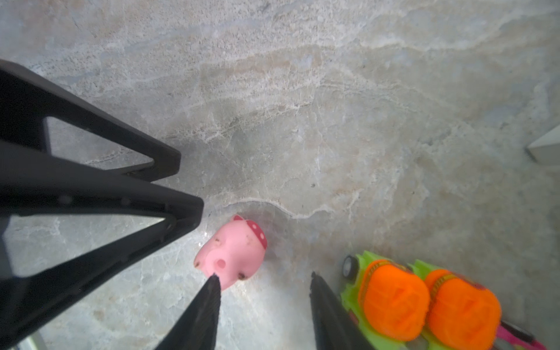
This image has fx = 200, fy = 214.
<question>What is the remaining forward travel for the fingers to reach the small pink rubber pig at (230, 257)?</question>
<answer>13 millimetres</answer>
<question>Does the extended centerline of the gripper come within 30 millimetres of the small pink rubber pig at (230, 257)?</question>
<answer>Yes</answer>
